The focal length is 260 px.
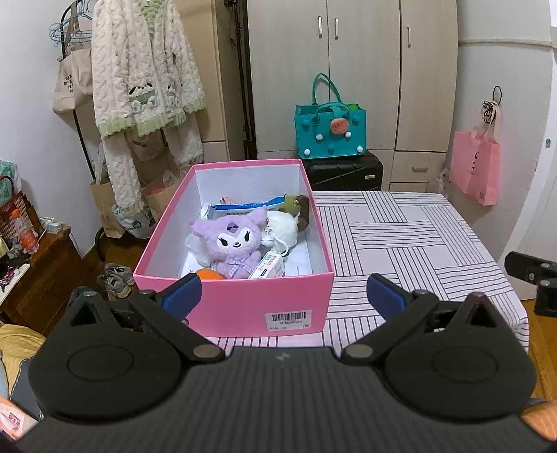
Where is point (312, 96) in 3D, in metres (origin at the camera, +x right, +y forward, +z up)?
(0.143, 1.073, 0.533)

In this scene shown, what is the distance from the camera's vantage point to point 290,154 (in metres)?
1.233

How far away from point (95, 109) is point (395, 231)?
0.922m

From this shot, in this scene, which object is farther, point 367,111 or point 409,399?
point 367,111

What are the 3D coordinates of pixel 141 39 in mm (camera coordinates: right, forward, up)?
(-514, 693, 646)

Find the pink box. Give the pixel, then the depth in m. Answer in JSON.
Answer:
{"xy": [243, 306], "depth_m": 0.249}

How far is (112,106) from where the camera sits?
0.665 meters

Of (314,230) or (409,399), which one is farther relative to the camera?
(314,230)

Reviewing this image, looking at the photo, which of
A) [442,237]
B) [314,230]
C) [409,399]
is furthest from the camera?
[442,237]

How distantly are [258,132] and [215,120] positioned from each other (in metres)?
0.262

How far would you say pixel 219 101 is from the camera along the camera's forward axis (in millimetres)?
1187

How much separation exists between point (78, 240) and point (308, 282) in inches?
57.99

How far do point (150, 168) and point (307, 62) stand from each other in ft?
3.322

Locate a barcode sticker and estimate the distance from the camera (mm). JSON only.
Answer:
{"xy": [288, 320], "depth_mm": 267}

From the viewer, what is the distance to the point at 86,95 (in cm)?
84.1

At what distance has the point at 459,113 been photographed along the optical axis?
1.046 m

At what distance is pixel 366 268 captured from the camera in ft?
1.252

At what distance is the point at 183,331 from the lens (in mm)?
67

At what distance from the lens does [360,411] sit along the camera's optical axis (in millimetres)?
37
